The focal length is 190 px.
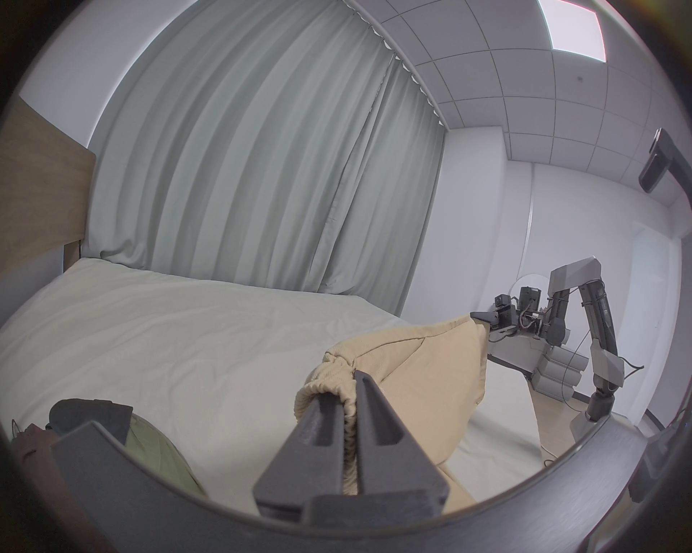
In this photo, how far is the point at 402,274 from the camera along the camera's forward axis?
208.9 centimetres

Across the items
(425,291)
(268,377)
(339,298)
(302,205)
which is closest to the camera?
(268,377)

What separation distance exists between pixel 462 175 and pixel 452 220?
0.633m

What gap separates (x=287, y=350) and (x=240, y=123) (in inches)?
43.95

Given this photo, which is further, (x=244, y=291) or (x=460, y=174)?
(x=460, y=174)

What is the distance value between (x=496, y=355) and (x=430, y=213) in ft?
6.774

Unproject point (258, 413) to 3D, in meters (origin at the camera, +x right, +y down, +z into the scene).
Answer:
(-0.164, 0.257, 0.285)

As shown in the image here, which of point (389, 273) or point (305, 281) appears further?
point (389, 273)

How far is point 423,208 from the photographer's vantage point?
6.718 feet

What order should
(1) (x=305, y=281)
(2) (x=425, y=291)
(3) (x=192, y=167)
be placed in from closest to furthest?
(3) (x=192, y=167), (1) (x=305, y=281), (2) (x=425, y=291)

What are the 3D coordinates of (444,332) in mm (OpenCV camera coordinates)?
(140, 78, 239)

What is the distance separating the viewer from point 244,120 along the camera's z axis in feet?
2.396

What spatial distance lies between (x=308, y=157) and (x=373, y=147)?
625mm

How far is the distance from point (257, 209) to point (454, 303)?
2.080 metres

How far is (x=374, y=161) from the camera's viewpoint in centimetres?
139.5

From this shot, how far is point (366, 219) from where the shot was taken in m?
1.526

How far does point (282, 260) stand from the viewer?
1222mm

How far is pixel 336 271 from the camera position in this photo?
150.3 cm

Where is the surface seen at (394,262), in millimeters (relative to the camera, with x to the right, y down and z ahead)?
(515, -156, 1939)

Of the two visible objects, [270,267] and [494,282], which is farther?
[494,282]

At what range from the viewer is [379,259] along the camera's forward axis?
1764 millimetres

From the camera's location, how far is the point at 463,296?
73.33 inches

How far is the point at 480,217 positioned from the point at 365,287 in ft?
5.117
